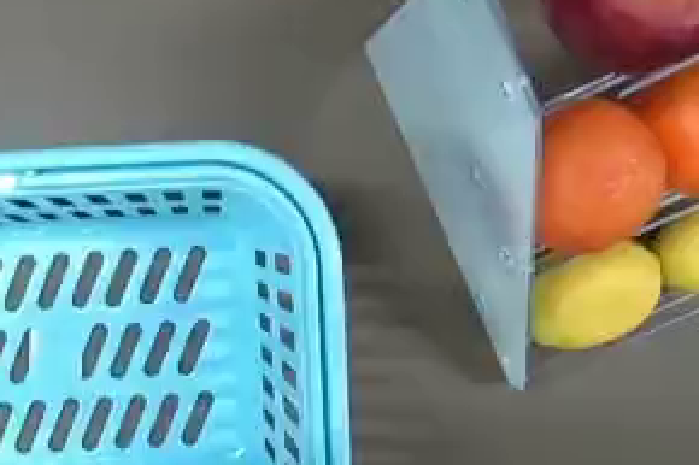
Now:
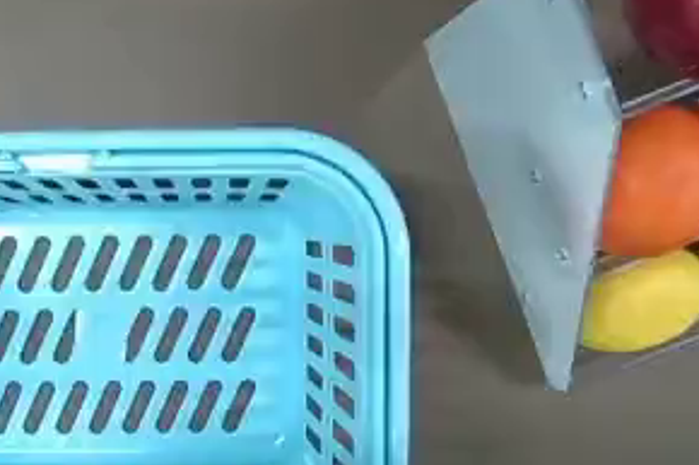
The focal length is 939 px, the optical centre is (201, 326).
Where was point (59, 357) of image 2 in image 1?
[15, 377]
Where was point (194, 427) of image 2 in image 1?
[153, 442]
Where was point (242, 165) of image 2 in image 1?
[170, 178]
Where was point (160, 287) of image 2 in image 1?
[113, 303]
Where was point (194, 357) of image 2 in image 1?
[150, 371]
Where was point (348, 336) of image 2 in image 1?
[290, 344]
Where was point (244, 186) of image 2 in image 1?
[181, 199]
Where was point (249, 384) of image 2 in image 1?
[207, 396]
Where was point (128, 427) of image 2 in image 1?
[88, 445]
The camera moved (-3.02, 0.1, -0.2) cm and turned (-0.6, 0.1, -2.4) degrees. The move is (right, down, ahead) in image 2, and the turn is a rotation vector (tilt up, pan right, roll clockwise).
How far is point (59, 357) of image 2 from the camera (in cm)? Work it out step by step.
In image 1: (15, 377)
Lens distortion: small
Corrected for the turn = (15, 377) rotated by (0.6, -0.1, 2.4) degrees = (12, 359)
Shift in x = 12 - 59 = -47 px
Pixels from centre = 12 - 201 = -189 px
Depth = (focal length · move right - pixels from centre · move ahead) / shift = (939 · (-3.02) - (-189) · (-0.2)) / (-47) = (-2835.78 - 37.8) / (-47) = -2873.58 / (-47) = 61.1 cm
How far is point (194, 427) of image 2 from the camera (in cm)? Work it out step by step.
In image 1: (153, 442)
Lens distortion: small
Corrected for the turn = (153, 442) rotated by (0.6, -0.1, 2.4) degrees = (147, 430)
Shift in x = 147 - 194 = -47 px
Pixels from centre = 147 - 201 = -54 px
Depth = (focal length · move right - pixels from centre · move ahead) / shift = (939 · (-3.02) - (-54) · (-0.2)) / (-47) = (-2835.78 - 10.8) / (-47) = -2846.58 / (-47) = 60.6 cm
